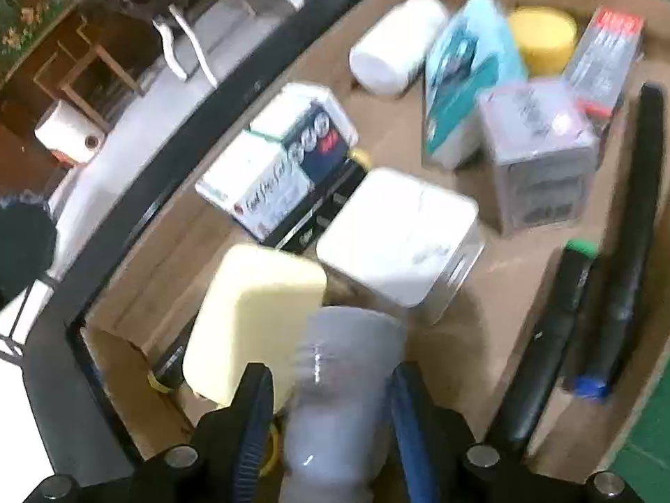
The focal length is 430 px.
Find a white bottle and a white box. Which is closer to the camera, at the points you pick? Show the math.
White bottle: at (337, 431), depth ≈ 10.9 cm
White box: at (407, 238), depth ≈ 14.0 cm
Compare the depths: 10.9 < 14.0
Answer: white bottle
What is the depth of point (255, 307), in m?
0.150
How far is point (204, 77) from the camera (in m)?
1.917
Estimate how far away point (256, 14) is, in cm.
203.7
